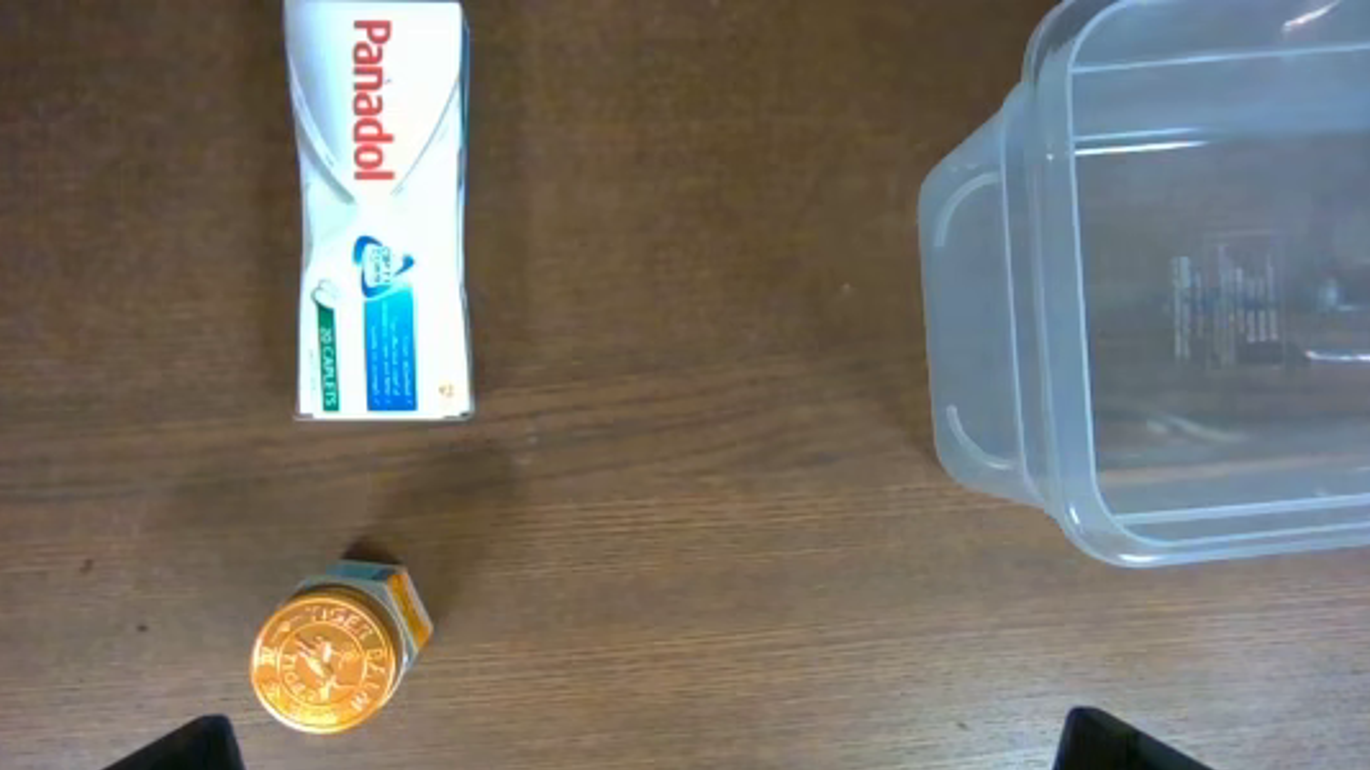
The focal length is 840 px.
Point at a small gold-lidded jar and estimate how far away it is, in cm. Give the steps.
Pixel: (342, 637)
Endpoints: (273, 714), (409, 578)
Size in the image = sqrt((409 - 273)**2 + (714 - 578)**2) = 192 px
True size ~ 5.5 cm
Depth = focal length * true size / size in the image = 840 * 5.5 / 192 = 24.1 cm
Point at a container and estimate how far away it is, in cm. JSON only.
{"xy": [1199, 216], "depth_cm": 29.2}
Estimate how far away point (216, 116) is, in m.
0.26
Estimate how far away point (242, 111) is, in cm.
26.5
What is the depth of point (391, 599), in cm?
24.4
